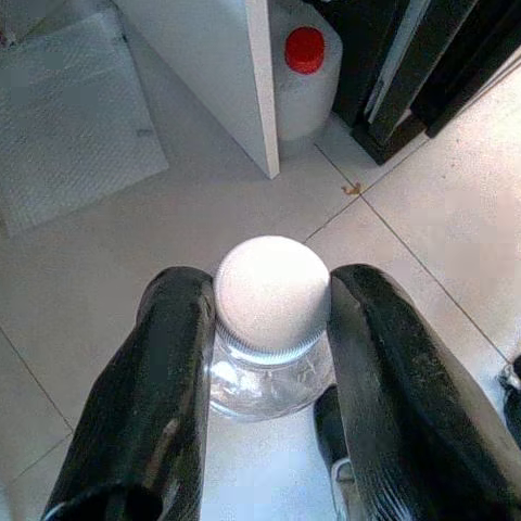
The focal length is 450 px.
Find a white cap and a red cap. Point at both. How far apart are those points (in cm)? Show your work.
White cap: at (271, 281), depth ≈ 9.6 cm
Red cap: at (305, 46), depth ≈ 45.2 cm
Gap across the image ≈ 23.1 cm
Depth gap = 45.2 - 9.6 = 35.6 cm
Distance = √(gap across the image² + depth gap²) = √(23.1² + 35.6²) = 42.4 cm
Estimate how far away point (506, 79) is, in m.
0.678
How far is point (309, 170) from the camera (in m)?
0.687
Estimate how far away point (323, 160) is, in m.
0.686
